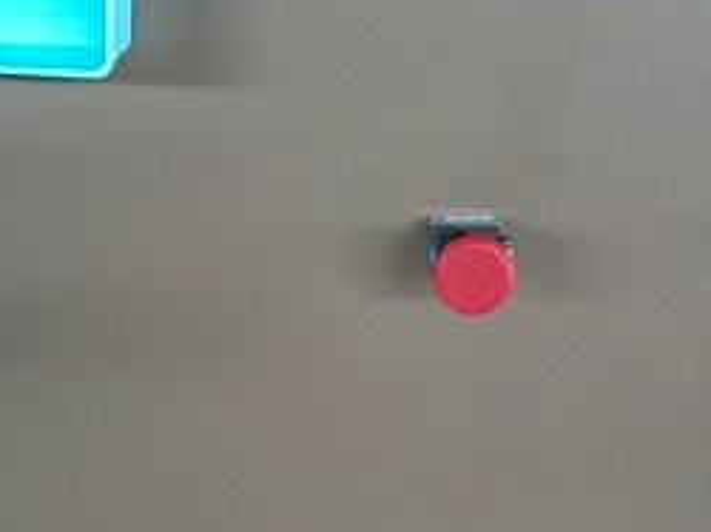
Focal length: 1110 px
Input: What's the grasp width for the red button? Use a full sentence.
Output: The red button is approximately 0.04 m in width.
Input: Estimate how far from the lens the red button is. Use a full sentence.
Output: The camera is separated from the red button by 0.52 m.
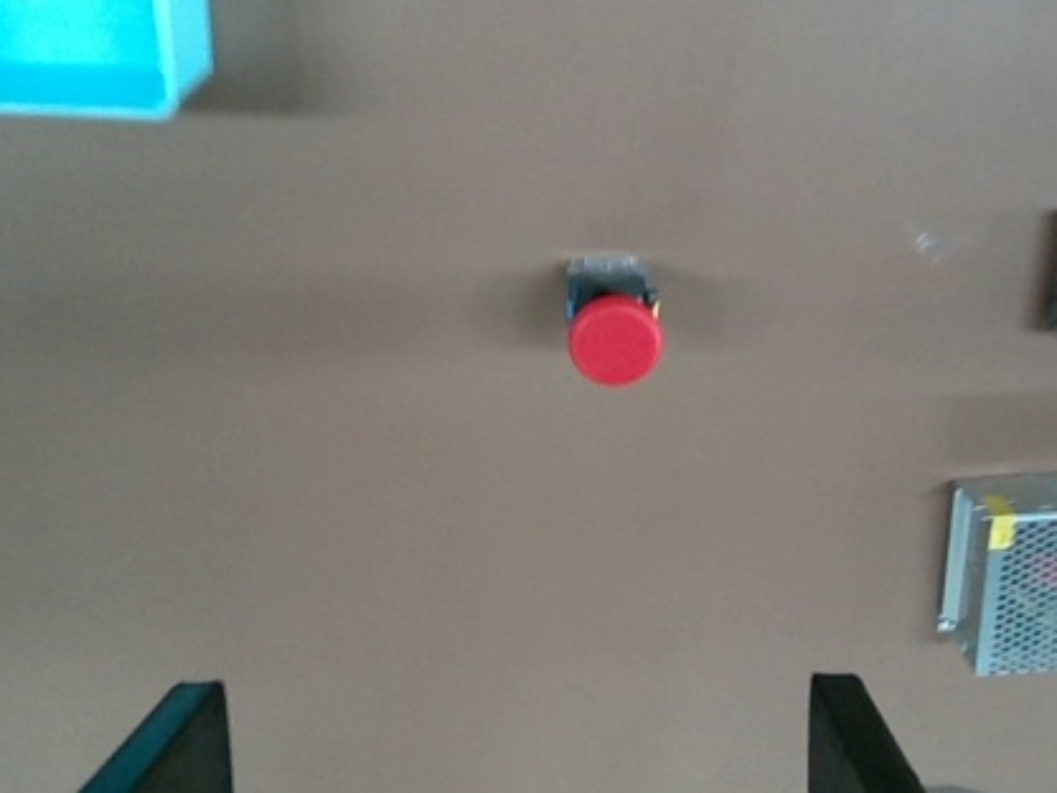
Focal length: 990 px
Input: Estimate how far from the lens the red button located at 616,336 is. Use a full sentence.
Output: The camera is separated from the red button located at 616,336 by 0.40 m.
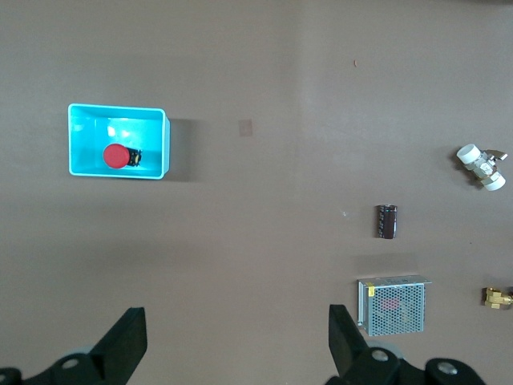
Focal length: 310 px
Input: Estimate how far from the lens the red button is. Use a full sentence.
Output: The camera is separated from the red button by 0.47 m.
